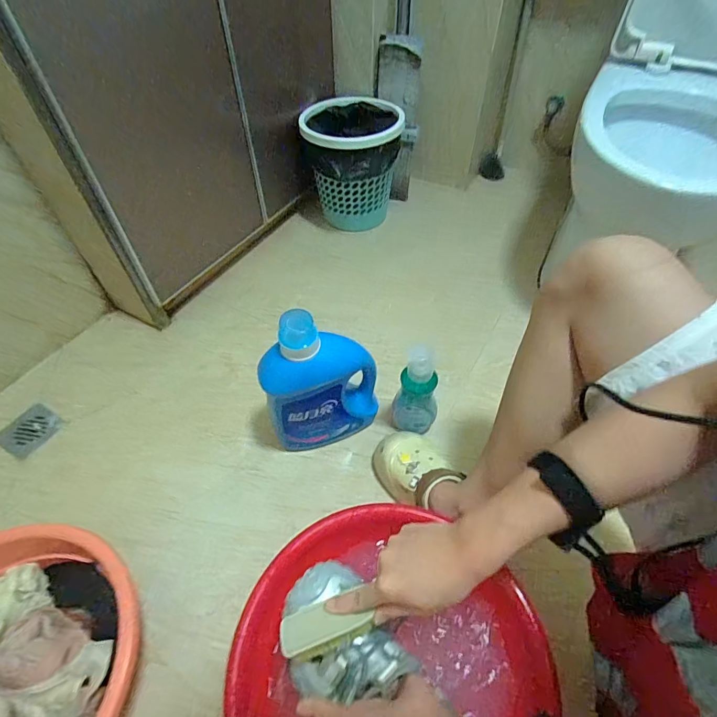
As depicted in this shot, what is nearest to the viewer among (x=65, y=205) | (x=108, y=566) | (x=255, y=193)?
(x=108, y=566)

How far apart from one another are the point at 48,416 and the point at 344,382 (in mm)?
621

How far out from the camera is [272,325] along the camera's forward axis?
966 mm

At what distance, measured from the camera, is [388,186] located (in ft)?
3.506

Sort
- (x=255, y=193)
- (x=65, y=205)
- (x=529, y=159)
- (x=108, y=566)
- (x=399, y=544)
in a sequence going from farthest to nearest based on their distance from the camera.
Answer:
(x=529, y=159) → (x=255, y=193) → (x=65, y=205) → (x=108, y=566) → (x=399, y=544)

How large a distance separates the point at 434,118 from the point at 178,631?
4.492 feet

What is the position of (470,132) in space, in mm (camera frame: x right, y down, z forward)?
(354, -715, 1293)

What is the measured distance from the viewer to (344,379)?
26.06 inches

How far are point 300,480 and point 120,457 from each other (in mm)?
336

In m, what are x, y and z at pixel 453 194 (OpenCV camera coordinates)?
(0.301, -0.523, 1.300)

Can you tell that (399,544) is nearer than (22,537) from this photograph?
Yes

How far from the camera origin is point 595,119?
2.759 ft

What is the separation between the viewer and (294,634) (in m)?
0.403

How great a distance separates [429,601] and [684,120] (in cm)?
103.3

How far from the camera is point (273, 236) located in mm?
1099

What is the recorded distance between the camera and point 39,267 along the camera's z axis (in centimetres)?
83.2

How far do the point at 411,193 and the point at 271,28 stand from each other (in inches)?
20.96

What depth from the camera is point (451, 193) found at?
4.254ft

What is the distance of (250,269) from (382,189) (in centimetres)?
40.4

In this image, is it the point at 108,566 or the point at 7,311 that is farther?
the point at 7,311

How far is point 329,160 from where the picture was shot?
39.20 inches

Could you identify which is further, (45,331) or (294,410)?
(45,331)

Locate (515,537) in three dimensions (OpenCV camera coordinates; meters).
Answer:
(0.129, 0.147, 0.336)
